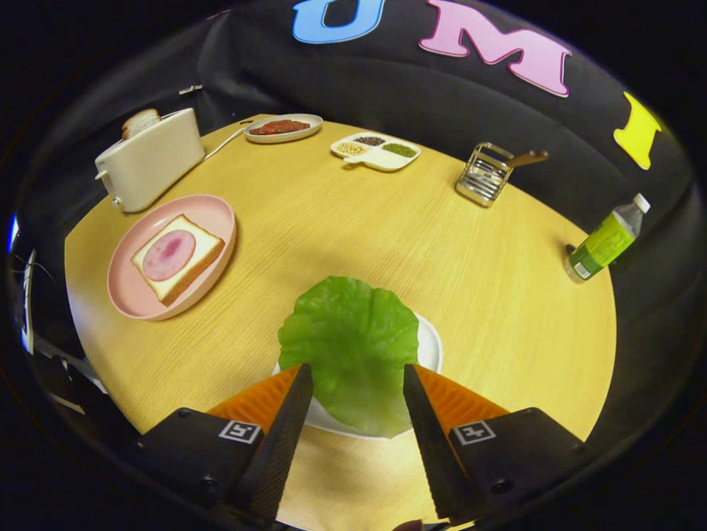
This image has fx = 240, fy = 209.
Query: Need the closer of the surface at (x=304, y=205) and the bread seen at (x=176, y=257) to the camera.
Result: The bread seen at (x=176, y=257)
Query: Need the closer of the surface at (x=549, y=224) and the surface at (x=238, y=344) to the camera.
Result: The surface at (x=238, y=344)
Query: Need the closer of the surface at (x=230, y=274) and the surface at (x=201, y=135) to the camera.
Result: The surface at (x=230, y=274)
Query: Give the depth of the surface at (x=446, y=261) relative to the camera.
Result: Approx. 28.3 cm
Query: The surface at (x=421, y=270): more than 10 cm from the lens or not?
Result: Yes
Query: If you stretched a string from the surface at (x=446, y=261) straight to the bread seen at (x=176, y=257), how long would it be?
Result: Approx. 32.5 cm
